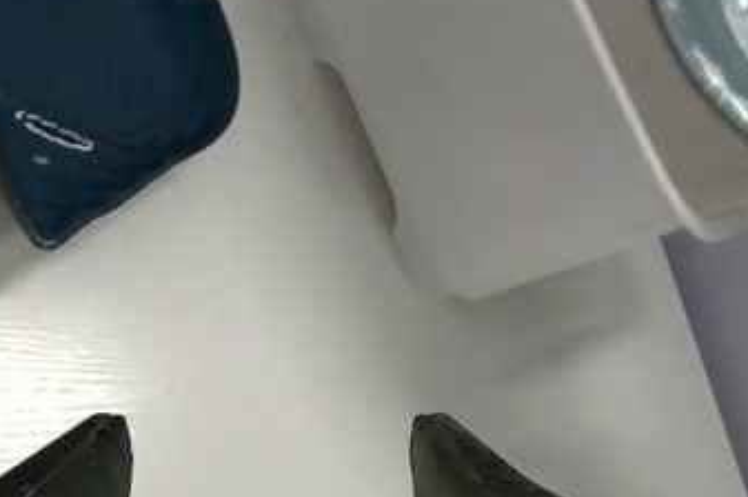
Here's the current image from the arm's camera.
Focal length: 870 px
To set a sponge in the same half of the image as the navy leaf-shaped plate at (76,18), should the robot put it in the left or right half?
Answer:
Left.
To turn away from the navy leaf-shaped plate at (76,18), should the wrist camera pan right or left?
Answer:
Right.
